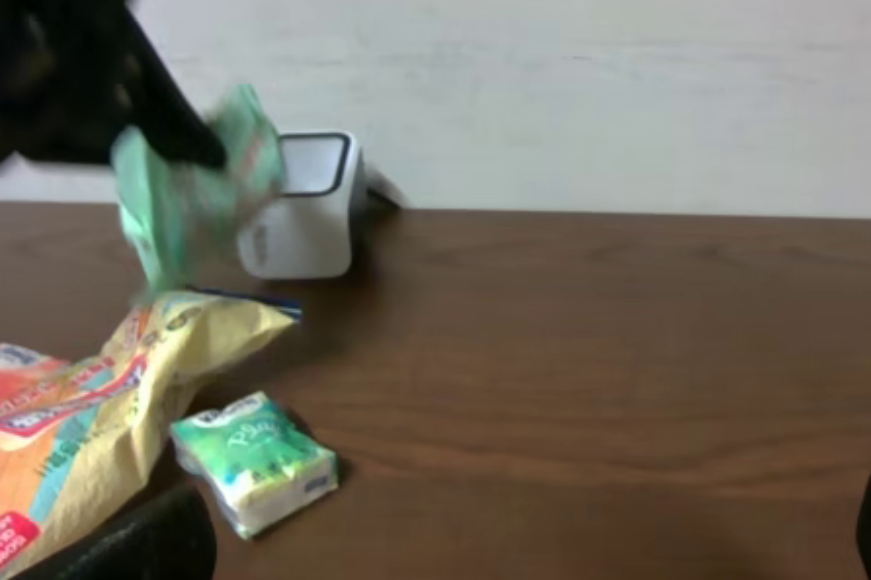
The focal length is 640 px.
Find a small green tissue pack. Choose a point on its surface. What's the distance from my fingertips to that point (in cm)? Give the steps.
Where the fingertips would meet: at (522, 540), depth: about 9.5 cm
Small green tissue pack: at (188, 204), depth: about 31.7 cm
Forward = object depth - fingertip depth = 31.7 - 9.5 = 22.2 cm
Right of the fingertips: about -16.8 cm
Down from the fingertips: about -8.7 cm
Total distance = sqrt(forward^2 + right^2 + down^2) = sqrt(22.2^2 + (-16.8)^2 + (-8.7)^2) = 29.2 cm
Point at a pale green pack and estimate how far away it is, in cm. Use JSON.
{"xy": [262, 463], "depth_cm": 29.1}
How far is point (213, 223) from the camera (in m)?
0.332
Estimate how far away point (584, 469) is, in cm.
32.6
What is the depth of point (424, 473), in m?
0.326
